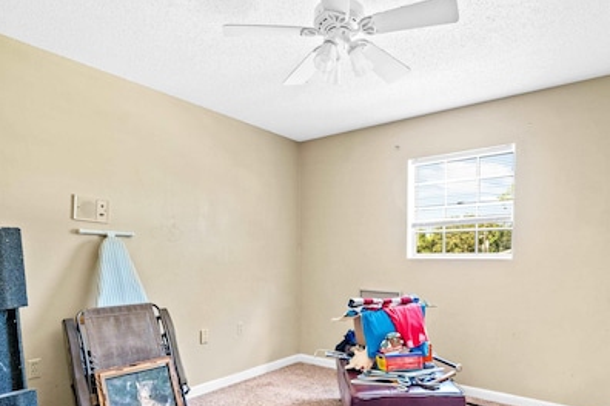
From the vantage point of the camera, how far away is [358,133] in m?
4.25

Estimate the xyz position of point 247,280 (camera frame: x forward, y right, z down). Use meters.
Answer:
(3.98, -0.54, 0.76)

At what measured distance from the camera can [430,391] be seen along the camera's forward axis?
216 cm

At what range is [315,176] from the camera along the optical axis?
4549 millimetres

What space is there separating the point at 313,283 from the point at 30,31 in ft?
10.1

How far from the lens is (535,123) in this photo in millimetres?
3193

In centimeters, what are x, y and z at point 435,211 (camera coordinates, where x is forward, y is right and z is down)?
(372, 118, 9)

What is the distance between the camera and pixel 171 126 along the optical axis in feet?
11.4

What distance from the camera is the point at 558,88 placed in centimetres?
312

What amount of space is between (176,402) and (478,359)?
235cm

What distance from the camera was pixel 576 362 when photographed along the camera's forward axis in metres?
2.81

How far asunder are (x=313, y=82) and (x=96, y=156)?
1593 millimetres

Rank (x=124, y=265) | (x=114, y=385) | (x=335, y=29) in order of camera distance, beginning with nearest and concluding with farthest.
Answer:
(x=335, y=29)
(x=114, y=385)
(x=124, y=265)

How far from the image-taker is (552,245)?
301cm

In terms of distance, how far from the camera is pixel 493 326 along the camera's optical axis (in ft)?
10.5

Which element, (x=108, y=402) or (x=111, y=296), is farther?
(x=111, y=296)

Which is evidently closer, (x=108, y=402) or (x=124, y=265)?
(x=108, y=402)

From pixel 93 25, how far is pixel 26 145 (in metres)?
0.83

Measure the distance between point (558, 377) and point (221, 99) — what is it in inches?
132

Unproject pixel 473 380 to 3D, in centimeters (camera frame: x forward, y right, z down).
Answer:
(326, 141, 148)

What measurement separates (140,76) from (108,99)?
27 cm

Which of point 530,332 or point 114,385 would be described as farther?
point 530,332

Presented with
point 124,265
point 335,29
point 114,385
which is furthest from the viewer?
point 124,265
